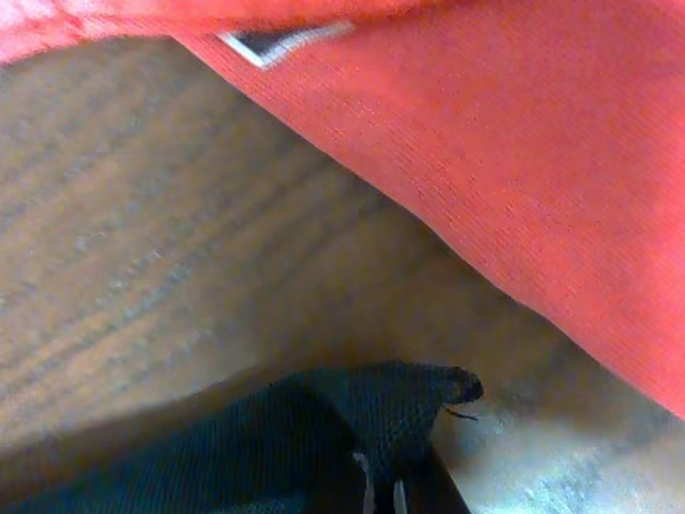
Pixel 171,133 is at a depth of 10.3 cm.
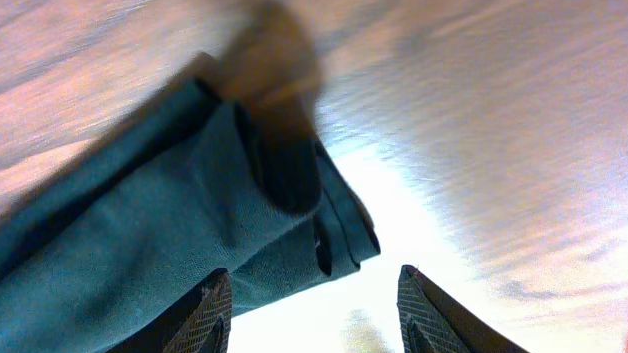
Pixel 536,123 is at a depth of 15.2 cm.
